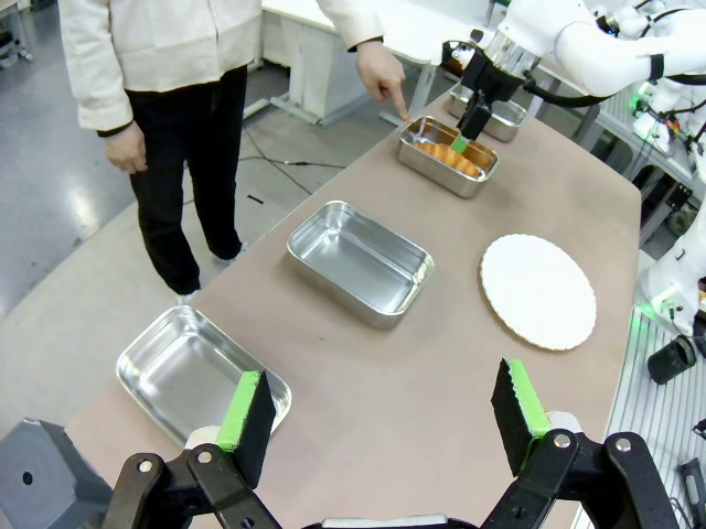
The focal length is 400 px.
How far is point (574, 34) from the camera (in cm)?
44.8
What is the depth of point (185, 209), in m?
1.732
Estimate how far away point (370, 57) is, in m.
0.699
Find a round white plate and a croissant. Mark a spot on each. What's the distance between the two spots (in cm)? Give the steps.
Round white plate: pixel (537, 289), depth ≈ 61.4 cm
Croissant: pixel (439, 151), depth ≈ 72.2 cm
Gap in the image plane ≈ 29.2 cm
Depth gap = 72.2 - 61.4 = 10.8 cm
Straight-line distance = √(gap in the image plane² + depth gap²) = √(29.2² + 10.8²) = 31.1 cm
